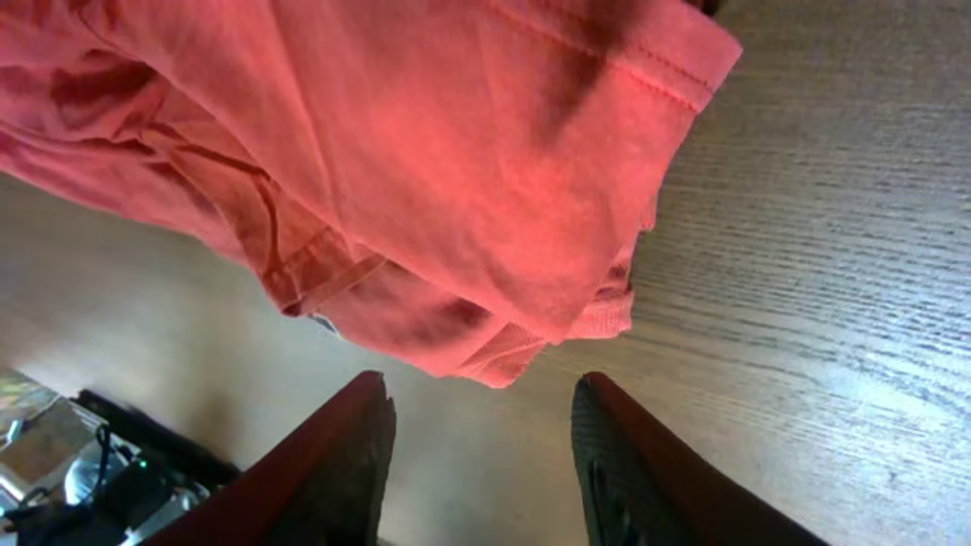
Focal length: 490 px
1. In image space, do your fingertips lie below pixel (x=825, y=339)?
yes
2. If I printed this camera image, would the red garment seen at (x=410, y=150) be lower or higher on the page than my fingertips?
higher
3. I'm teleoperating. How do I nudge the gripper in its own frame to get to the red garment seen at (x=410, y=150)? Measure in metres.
left by 0.020 m, up by 0.044 m, forward by 0.069 m
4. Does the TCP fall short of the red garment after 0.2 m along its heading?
no
